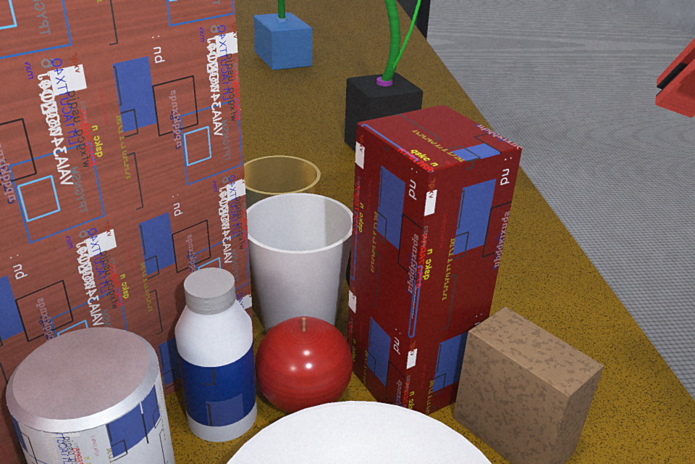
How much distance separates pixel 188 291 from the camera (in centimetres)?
38.2

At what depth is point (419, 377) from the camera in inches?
16.86

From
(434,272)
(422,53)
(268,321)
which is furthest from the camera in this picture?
(422,53)

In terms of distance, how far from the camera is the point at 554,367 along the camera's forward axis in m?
0.39

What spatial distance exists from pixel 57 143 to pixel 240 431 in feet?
0.73

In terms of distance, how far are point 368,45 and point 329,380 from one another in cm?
89.9

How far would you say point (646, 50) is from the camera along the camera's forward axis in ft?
12.23

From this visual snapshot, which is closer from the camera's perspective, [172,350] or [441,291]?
[441,291]

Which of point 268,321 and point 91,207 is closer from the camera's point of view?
point 91,207

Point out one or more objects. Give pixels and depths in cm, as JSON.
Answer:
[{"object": "box", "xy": [524, 390], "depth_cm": 39.3}]

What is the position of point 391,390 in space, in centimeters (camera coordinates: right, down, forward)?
(3.0, 10.8, 44.2)

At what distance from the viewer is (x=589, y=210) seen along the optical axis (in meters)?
2.14

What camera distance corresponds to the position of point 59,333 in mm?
377

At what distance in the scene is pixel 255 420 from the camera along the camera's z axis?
448 millimetres

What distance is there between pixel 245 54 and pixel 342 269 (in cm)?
74.6

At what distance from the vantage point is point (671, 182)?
233.3cm

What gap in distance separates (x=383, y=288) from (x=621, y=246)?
1.75 metres

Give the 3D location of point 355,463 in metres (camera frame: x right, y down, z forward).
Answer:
(0.005, 0.146, 0.409)
